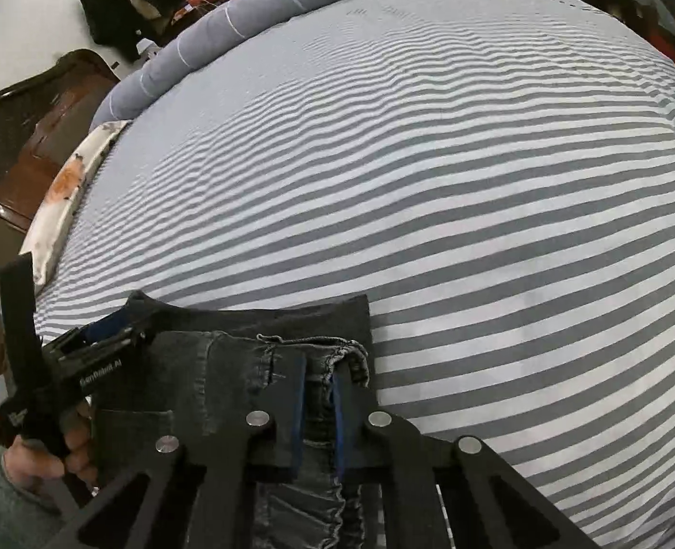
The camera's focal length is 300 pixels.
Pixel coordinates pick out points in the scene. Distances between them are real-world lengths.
what is distance between the spot at pixel <378, 310> and the spot at pixel <140, 75>
~112 centimetres
what is distance between the spot at pixel <187, 272> and the spot at pixel <330, 306>
~16 centimetres
what is distance between the spot at pixel <413, 448> and the spot at pixel <152, 347>
~17 centimetres
Which sits further from the lens, the spot at pixel <140, 75> or the spot at pixel <187, 272>?
the spot at pixel <140, 75>
How much distance separates the camera from the spot at pixel <175, 98>?
~59 centimetres
the depth at the spot at pixel <378, 310>?
~17 centimetres
Find the distance between the spot at pixel <413, 448> and the camera.
~6 centimetres
What depth would a depth sensor at the camera report for the spot at pixel <330, 306>?
~16 centimetres
